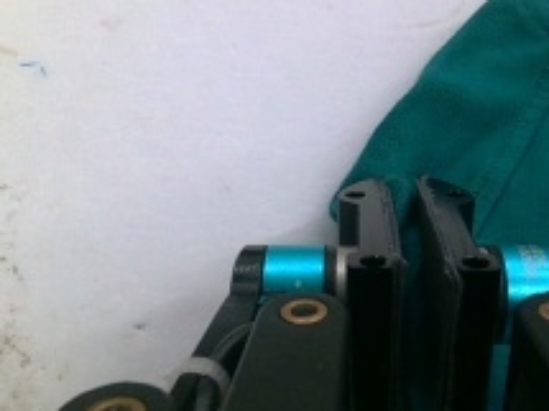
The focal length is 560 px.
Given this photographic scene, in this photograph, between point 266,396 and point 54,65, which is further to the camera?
point 54,65

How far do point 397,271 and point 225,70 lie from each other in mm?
82

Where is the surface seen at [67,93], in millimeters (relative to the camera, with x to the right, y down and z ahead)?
(-47, -26, 137)

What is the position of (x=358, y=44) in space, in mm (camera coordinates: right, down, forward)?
(23, -43, 149)

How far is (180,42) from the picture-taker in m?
0.147

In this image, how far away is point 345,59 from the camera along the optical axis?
14.5 centimetres

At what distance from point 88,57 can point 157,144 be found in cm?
3.2

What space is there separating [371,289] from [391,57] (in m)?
0.087

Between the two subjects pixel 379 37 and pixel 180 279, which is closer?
pixel 180 279

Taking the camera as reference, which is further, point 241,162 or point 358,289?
point 241,162

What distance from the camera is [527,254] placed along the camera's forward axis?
81 millimetres

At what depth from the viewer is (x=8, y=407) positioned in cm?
9.9

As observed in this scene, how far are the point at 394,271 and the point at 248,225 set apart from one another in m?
0.046

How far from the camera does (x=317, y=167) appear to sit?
12.7cm

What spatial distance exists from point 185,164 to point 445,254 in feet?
0.217

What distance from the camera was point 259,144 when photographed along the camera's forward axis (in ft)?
0.426

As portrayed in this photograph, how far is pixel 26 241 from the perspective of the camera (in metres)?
0.116

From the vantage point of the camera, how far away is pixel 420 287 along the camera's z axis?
93mm

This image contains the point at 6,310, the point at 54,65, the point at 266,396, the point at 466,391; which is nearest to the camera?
the point at 266,396

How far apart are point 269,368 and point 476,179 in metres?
0.070

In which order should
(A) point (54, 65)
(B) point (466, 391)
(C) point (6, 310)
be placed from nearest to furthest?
(B) point (466, 391)
(C) point (6, 310)
(A) point (54, 65)

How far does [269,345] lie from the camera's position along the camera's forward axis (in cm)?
6.6

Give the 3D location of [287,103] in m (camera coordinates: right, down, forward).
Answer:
(0.004, -0.025, 0.137)
